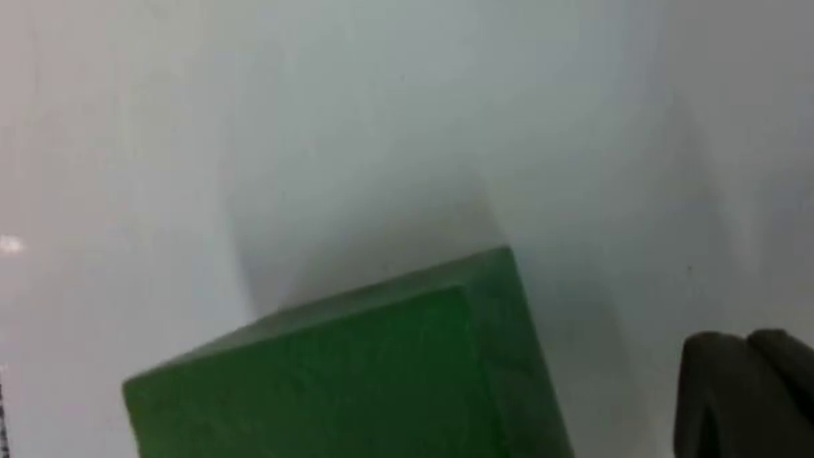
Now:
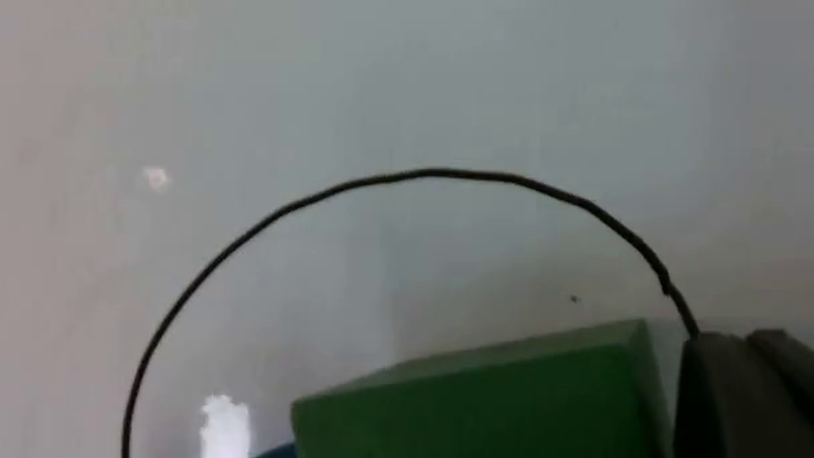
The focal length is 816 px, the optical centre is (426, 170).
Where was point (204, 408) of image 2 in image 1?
out of view
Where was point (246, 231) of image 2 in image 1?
out of view
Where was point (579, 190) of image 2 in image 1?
out of view
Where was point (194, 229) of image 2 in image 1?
out of view
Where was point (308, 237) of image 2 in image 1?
out of view
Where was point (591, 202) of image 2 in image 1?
out of view
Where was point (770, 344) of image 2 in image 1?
on the gripper
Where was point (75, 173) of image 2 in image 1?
out of view
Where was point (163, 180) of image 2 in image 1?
out of view
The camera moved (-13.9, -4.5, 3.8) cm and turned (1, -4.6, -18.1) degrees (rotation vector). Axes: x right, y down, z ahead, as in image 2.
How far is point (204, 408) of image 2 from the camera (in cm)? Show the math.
Match in image 1: out of view, so can't triangulate
Estimated depth ≈ 18.7 cm
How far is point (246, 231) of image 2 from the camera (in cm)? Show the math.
Match in image 1: out of view, so can't triangulate
Estimated depth ≈ 18.9 cm
